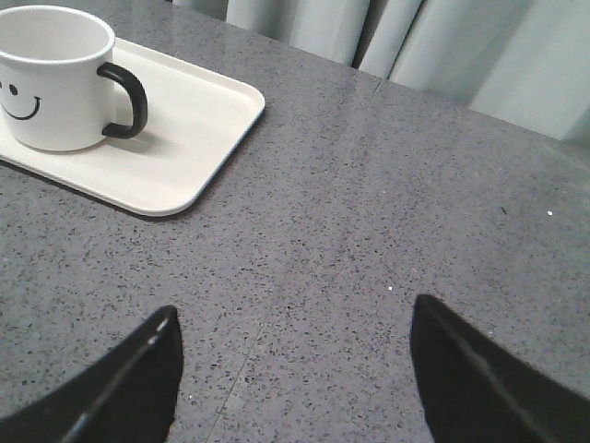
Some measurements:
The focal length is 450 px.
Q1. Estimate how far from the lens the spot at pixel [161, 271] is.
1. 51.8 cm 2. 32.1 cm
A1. 2. 32.1 cm

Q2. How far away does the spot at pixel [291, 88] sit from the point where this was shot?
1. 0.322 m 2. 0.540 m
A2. 2. 0.540 m

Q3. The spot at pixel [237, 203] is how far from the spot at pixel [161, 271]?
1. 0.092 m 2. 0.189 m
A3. 1. 0.092 m

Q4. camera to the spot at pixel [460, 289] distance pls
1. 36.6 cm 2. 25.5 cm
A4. 1. 36.6 cm

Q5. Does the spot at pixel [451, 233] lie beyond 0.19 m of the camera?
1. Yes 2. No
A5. 1. Yes

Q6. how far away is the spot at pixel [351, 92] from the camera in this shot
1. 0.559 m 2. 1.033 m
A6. 1. 0.559 m

